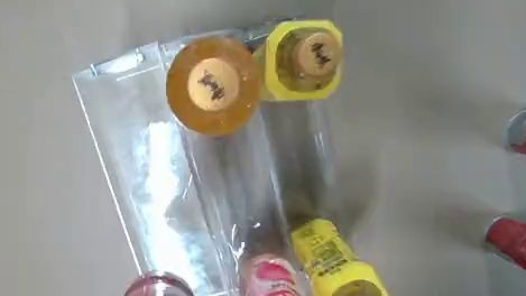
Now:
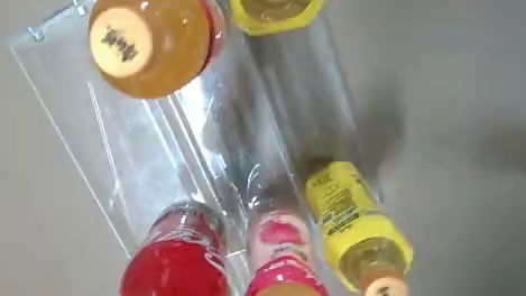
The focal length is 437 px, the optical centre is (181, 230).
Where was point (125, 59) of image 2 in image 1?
[214, 98]
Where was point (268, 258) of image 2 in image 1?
[267, 291]
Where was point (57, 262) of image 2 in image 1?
[42, 287]
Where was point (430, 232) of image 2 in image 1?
[390, 291]
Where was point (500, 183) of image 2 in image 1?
[449, 254]
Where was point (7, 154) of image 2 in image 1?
[14, 175]
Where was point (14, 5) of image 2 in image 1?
[50, 43]
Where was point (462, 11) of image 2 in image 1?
[427, 111]
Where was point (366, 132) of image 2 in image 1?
[344, 198]
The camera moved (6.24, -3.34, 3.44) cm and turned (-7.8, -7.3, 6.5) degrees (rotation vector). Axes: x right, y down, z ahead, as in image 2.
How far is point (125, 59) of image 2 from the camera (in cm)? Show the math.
In image 1: (214, 98)
Lens distortion: small
With the camera's turn undone = (214, 98) rotated by (7.8, 7.3, -6.5) degrees = (254, 21)
Disparity in x = 254 - 125 = 129 px
Pixels from centre = 254 - 181 = 73 px
Depth = (focal length * move right - pixels from centre * move ahead) / disparity = (437 * 6.24 - 73 * 3.44) / 129 = (2726.88 - 251.12) / 129 = 2475.76 / 129 = 19.2 cm
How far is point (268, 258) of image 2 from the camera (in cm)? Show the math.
In image 1: (267, 291)
Lens distortion: small
With the camera's turn undone = (267, 291) rotated by (7.8, 7.3, -6.5) degrees = (329, 219)
Disparity in x = 329 - 268 = 61 px
Pixels from centre = 329 - 181 = 148 px
Depth = (focal length * move right - pixels from centre * move ahead) / disparity = (437 * 6.24 - 148 * 3.44) / 61 = (2726.88 - 509.12) / 61 = 2217.76 / 61 = 36.4 cm
